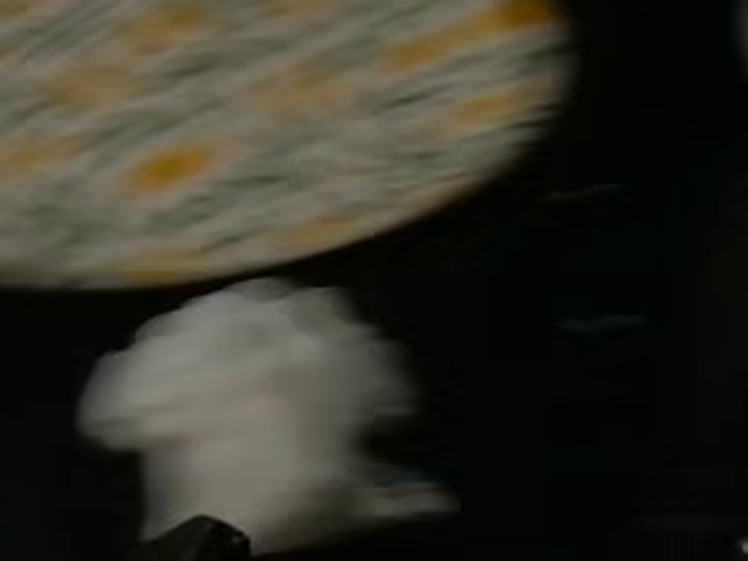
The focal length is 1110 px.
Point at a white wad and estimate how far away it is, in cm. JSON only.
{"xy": [250, 402], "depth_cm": 19.6}
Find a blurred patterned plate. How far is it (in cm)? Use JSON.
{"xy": [161, 77], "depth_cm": 28.2}
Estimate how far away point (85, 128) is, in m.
0.27
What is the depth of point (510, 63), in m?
0.28
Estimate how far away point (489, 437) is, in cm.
20.0
